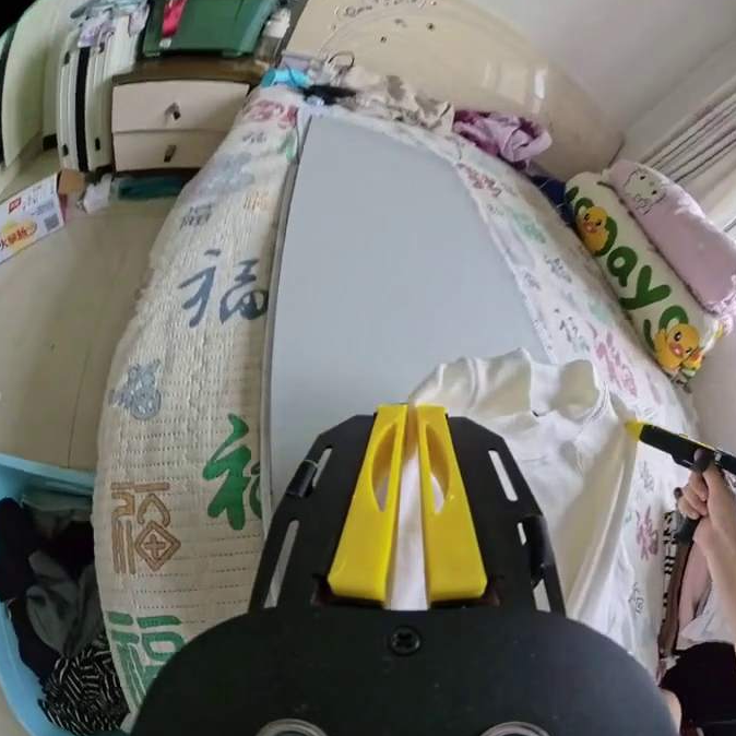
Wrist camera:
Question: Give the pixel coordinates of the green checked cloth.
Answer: no green checked cloth visible

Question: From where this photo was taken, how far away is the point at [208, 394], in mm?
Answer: 293

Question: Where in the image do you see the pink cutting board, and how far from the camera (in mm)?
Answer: not visible

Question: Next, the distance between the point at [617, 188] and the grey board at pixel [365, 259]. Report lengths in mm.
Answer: 1401

